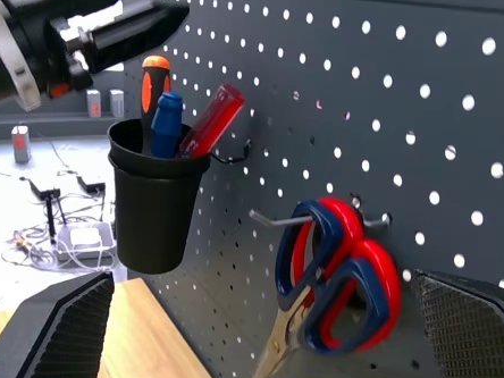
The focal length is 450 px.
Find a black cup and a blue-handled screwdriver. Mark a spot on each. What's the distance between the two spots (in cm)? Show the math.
Black cup: pixel (150, 204), depth ≈ 34.7 cm
Blue-handled screwdriver: pixel (165, 120), depth ≈ 33.4 cm
Difference across the image ≈ 6.3 cm
Depth difference = 34.7 - 33.4 = 1.3 cm
Distance = √(difference across the image² + depth difference²) = √(6.3² + 1.3²) = 6.4 cm
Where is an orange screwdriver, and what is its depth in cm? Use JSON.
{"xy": [153, 80], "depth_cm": 34.7}
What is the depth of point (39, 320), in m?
0.074
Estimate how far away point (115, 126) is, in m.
0.356
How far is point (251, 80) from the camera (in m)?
0.332
